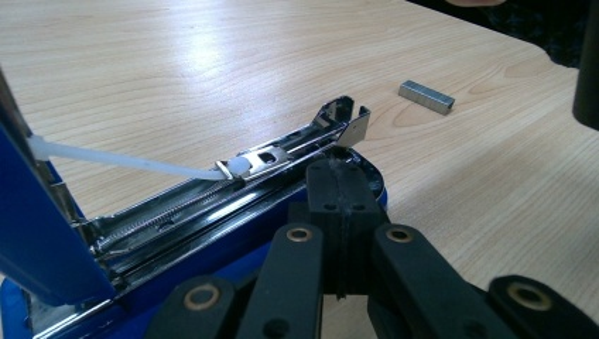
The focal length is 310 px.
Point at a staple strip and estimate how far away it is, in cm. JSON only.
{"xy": [414, 92], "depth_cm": 21.1}
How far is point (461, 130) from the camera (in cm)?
19.1
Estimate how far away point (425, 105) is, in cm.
20.9
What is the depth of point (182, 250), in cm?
7.8
